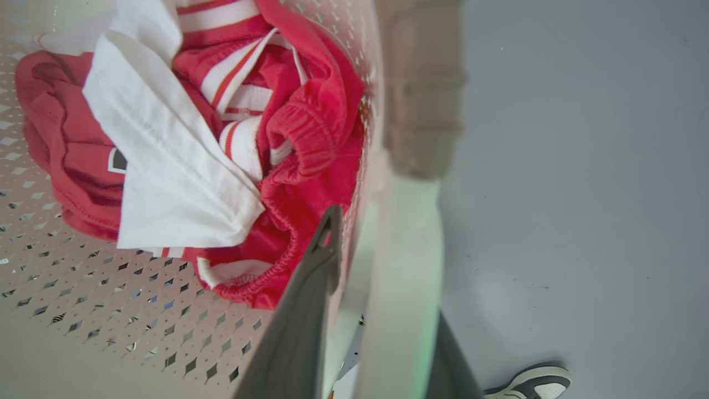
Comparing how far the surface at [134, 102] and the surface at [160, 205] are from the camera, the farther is the surface at [160, 205].
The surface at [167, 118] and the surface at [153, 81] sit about 20 millimetres from each other.
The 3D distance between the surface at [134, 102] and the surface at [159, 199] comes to 53 millimetres.
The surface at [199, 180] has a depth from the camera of 148 millimetres.
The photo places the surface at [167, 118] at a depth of 140 millimetres.
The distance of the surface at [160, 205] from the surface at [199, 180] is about 31 millimetres.
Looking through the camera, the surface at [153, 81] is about 138 millimetres away.
